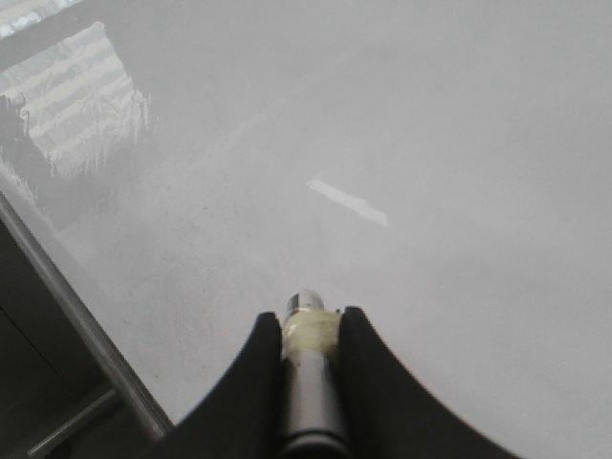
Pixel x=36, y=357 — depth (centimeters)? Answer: Estimated at 111.7 cm.
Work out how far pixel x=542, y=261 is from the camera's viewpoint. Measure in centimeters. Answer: That's 18.5 cm.
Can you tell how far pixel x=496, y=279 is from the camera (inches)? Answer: Approximately 7.6 in.
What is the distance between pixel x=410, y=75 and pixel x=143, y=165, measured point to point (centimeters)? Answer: Looks like 21.5 cm.
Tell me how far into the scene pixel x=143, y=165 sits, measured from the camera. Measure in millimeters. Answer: Roughly 351 mm from the viewpoint.
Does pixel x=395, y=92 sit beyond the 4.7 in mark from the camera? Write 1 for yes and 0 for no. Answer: 1
